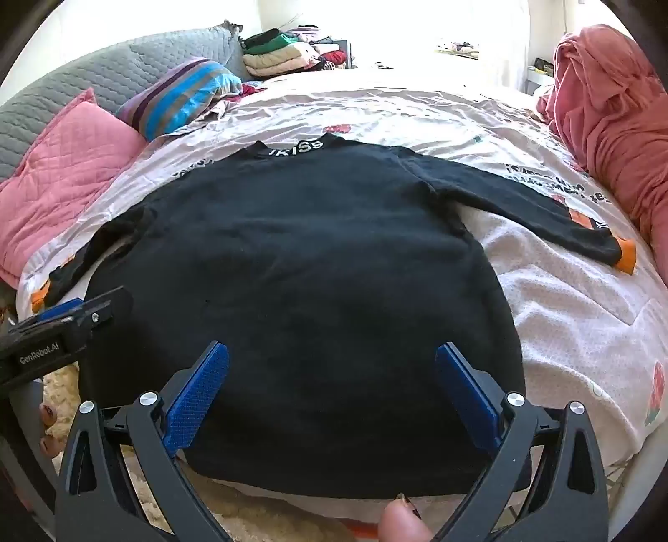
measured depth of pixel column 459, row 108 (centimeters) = 52.2
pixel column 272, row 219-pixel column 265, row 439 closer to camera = pixel column 265, row 439
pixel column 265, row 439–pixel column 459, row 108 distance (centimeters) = 77.4
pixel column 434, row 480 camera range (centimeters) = 10.0
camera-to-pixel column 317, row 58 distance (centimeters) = 146.3
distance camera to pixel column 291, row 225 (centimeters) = 25.1
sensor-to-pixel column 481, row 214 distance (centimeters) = 22.7
